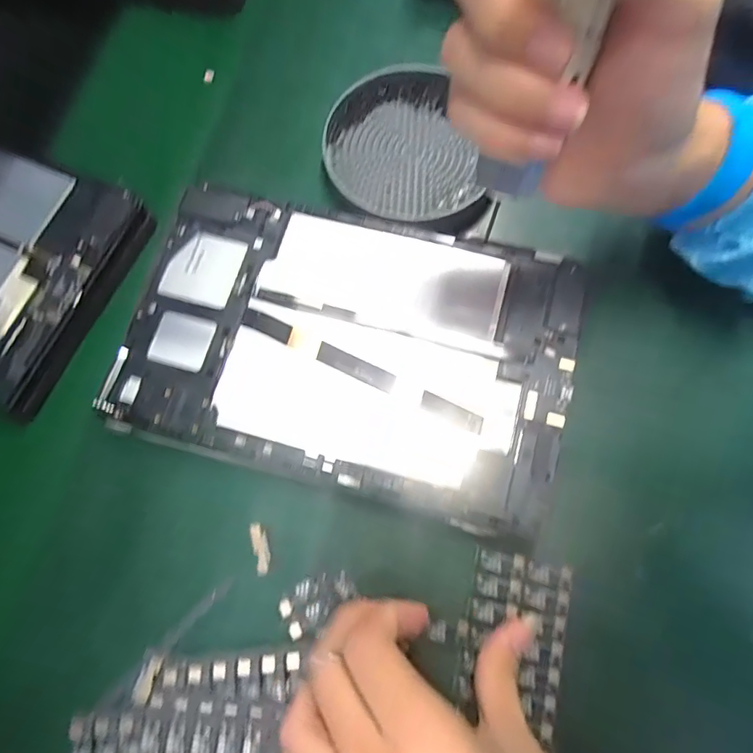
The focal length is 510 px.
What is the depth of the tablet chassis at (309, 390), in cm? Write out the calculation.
Opposite edges: (142, 298), (567, 408)
True size ≈ 24.4 cm
Size in pixels = √((567 - 142)² + (408 - 298)²) = 439 px
Distance = focal length × true size / size in pixels = 510 × 24.4 / 439 = 28.3 cm
